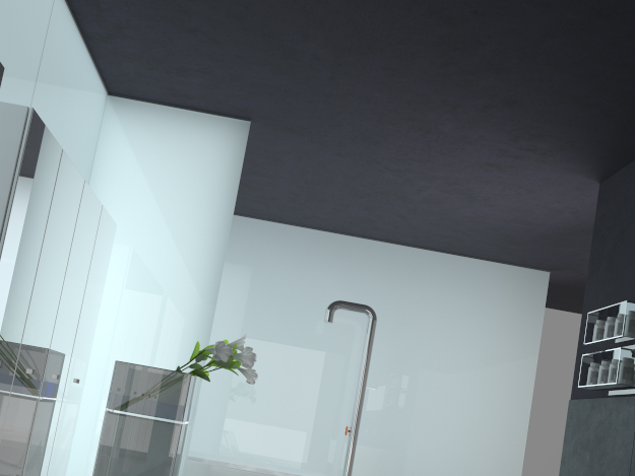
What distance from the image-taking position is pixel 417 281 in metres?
11.7

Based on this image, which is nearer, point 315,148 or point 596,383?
point 596,383

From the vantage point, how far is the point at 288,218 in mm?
11452

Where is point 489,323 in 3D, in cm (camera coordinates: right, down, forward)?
(222, 111, 1164)

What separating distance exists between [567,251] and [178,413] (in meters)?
5.75

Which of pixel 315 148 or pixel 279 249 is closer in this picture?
pixel 315 148

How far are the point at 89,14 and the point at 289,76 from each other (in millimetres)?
1490

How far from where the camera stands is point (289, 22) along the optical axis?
5955mm

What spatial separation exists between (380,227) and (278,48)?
4.97 metres

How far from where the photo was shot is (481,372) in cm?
1150

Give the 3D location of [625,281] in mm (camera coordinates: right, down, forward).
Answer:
(2373, 340, 6996)

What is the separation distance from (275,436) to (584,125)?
19.8 feet

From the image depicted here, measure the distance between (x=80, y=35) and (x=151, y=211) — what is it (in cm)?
166

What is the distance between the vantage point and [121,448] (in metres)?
6.56

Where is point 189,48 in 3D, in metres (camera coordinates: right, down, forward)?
(-0.93, -1.37, 6.64)

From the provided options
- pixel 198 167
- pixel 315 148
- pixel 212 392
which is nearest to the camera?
pixel 198 167

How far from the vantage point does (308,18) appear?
5850 millimetres

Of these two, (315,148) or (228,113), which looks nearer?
(228,113)

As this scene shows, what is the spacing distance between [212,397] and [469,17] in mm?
6975

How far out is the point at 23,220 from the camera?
4.66 meters

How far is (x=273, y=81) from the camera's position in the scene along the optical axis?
23.0 ft

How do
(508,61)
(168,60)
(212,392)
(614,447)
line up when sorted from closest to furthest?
(508,61), (614,447), (168,60), (212,392)

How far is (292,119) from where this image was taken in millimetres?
7760
